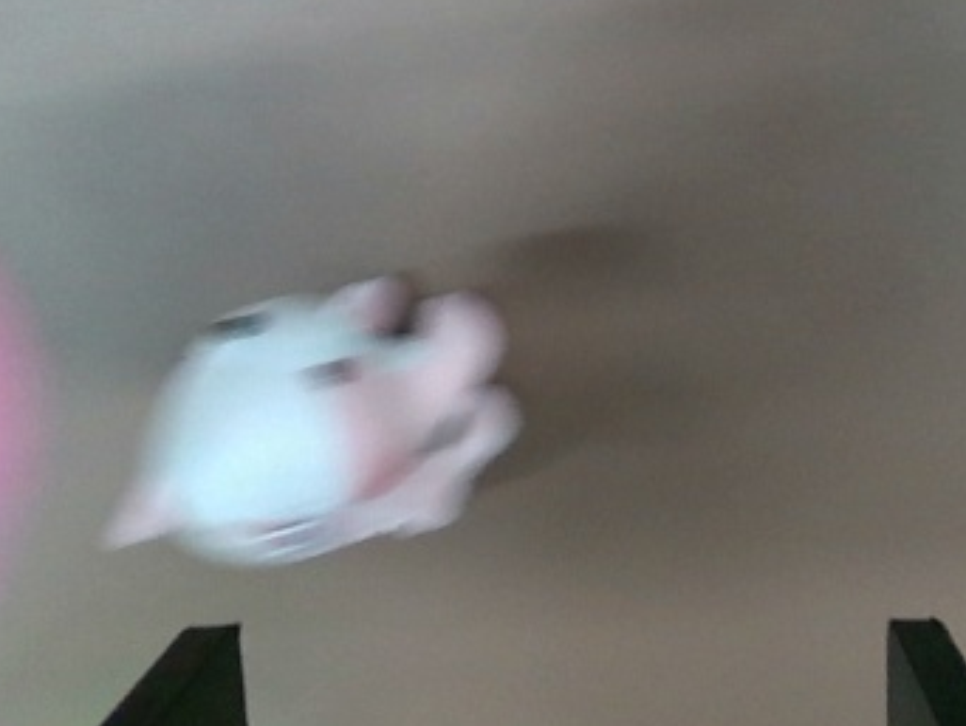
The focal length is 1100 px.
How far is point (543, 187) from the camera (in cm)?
53.8
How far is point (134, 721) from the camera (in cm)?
12.2
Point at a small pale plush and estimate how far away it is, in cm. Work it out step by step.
Pixel: (323, 422)
Edges: (278, 297), (326, 553)
Size in the image = sqrt((326 - 278)^2 + (553 - 297)^2) = 260 px
Real size ≈ 10.9 cm
Distance from the camera = focal length * real size / size in the image = 1100 * 10.9 / 260 = 46.1 cm
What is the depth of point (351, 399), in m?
0.46
